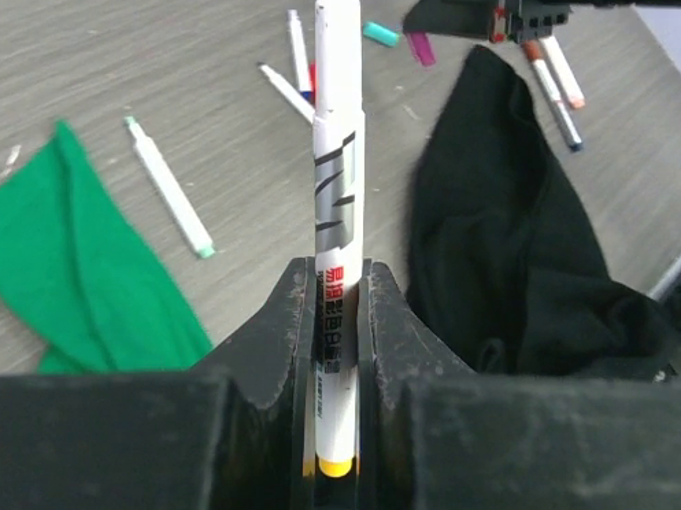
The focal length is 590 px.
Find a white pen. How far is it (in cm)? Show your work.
Pixel: (150, 154)
Endpoints: (127, 116), (209, 256)
Apparent size = sqrt((209 - 127)^2 + (256 - 116)^2) = 162 px
True size: about 11.3 cm
Depth = focal length * true size / apparent size = 590 * 11.3 / 162 = 41.2 cm
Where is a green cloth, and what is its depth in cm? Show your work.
Pixel: (48, 241)
Endpoints: (18, 316), (137, 235)
Apparent size = sqrt((137 - 18)^2 + (316 - 235)^2) = 144 px
True size: about 8.2 cm
Depth = focal length * true size / apparent size = 590 * 8.2 / 144 = 33.6 cm
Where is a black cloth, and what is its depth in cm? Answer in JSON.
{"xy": [517, 296], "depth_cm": 45.2}
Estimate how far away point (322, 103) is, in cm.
11.4
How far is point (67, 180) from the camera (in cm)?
37.9
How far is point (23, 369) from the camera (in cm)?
34.1
